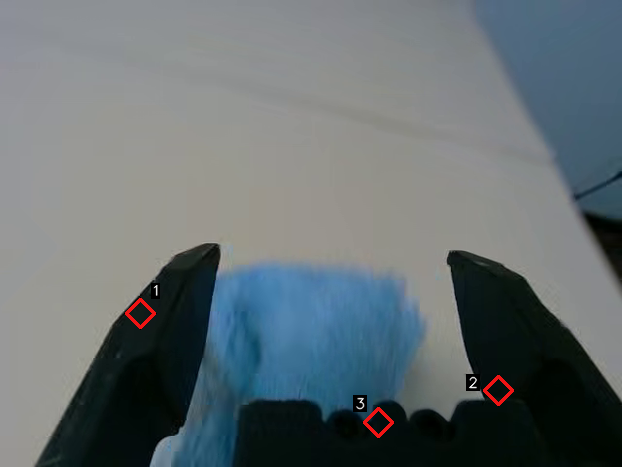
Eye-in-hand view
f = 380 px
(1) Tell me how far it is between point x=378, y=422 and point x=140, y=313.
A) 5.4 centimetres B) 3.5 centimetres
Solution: A) 5.4 centimetres
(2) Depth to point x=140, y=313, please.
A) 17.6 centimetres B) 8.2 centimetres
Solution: B) 8.2 centimetres
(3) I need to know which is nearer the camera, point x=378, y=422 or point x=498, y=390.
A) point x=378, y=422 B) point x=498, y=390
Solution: A) point x=378, y=422
